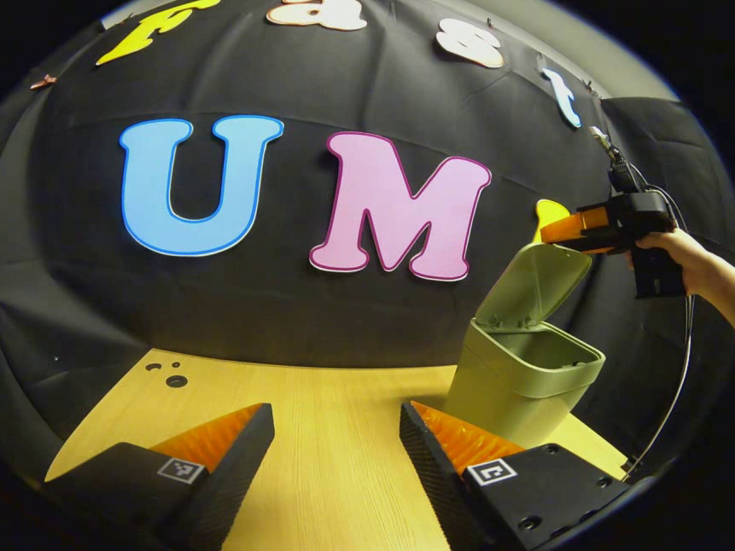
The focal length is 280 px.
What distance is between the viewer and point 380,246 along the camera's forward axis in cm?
52.8

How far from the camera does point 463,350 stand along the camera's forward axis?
1.431ft

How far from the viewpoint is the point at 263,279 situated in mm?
504

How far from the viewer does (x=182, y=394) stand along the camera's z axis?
16.63 inches

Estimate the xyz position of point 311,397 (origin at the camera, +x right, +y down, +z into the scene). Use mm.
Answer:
(-116, 301, 527)

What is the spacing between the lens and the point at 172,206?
1.296 ft

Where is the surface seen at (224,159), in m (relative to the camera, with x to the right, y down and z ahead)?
(-0.245, -0.240, 0.396)

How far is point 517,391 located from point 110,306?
806 millimetres

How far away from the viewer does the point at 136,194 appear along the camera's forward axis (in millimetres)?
360

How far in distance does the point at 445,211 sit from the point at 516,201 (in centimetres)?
20.1

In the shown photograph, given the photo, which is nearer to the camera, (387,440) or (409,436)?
(409,436)

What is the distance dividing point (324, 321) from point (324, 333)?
35mm

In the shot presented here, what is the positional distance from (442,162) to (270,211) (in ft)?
1.171

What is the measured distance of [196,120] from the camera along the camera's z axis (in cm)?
35.5

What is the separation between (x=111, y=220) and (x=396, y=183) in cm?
58.7

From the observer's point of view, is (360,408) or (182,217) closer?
(182,217)

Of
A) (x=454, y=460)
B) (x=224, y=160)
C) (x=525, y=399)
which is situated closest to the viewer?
(x=454, y=460)

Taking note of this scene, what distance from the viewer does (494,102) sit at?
1.606ft

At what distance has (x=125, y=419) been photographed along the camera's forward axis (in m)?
0.283

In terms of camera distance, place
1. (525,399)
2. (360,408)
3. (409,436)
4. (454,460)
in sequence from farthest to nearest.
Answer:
(360,408)
(525,399)
(409,436)
(454,460)

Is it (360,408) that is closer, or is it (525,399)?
(525,399)

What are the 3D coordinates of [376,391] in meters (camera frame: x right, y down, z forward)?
(0.028, 0.308, 0.587)

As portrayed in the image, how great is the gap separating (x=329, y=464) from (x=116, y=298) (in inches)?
23.47
